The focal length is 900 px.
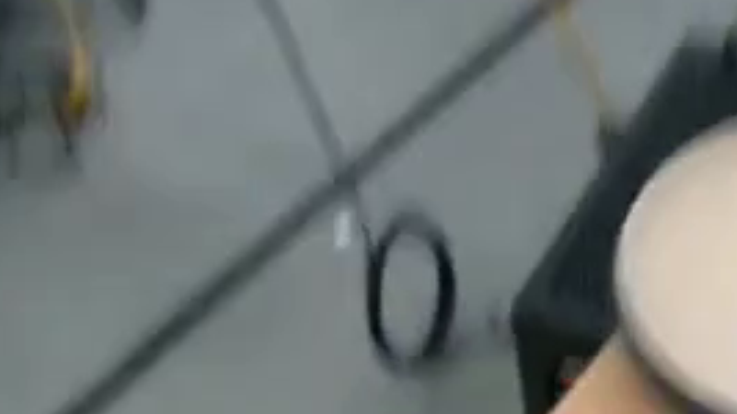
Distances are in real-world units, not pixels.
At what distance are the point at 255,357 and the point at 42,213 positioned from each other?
0.681 metres

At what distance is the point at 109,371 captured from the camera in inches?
67.73

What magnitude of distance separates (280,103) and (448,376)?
0.905 meters

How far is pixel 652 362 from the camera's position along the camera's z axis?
38.2 centimetres

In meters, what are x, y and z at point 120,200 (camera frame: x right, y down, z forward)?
(-0.523, -0.006, 2.059)

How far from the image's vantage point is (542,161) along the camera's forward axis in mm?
1885

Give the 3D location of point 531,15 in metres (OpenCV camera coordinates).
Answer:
(0.408, -0.469, 2.249)

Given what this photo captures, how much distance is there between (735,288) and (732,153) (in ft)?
0.247

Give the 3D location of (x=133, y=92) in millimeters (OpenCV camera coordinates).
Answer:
(-547, -264, 2322)

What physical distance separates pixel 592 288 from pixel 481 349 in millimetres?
975

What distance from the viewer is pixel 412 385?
1.549 metres

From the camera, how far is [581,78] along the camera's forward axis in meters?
2.052

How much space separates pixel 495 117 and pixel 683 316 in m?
1.652

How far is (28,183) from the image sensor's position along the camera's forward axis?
2149 millimetres

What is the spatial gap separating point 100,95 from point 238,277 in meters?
0.760

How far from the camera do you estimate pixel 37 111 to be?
91.20 inches

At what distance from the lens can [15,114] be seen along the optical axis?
2.327 m

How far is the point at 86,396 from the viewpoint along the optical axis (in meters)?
1.690
